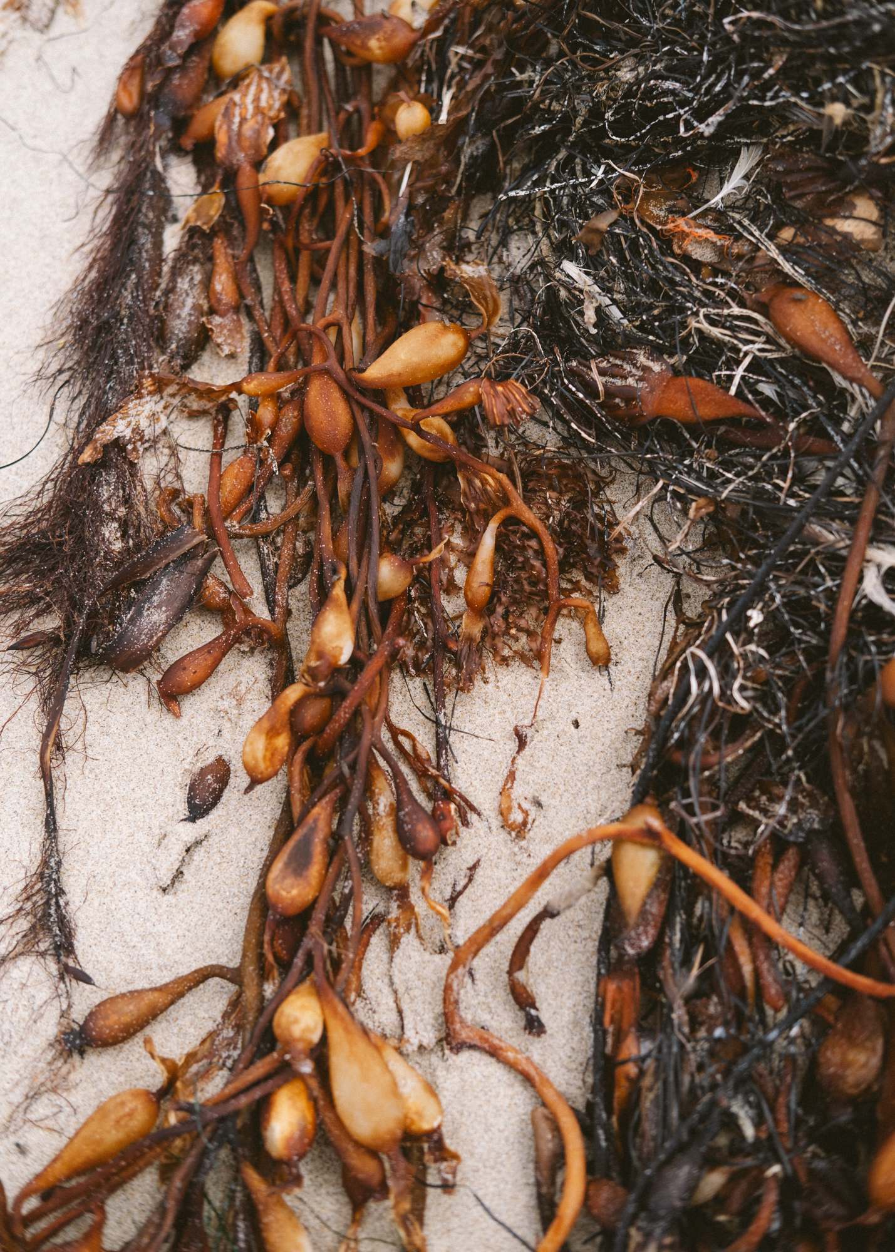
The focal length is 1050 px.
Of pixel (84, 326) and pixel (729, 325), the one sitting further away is pixel (84, 326).
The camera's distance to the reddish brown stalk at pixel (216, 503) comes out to 49.4 cm.
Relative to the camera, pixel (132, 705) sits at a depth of 49.6 cm.
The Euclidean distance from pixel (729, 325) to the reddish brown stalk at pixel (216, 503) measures 25.0 cm.
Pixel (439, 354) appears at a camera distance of 47.5 cm.
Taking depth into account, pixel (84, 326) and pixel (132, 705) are 20.8 cm apart.
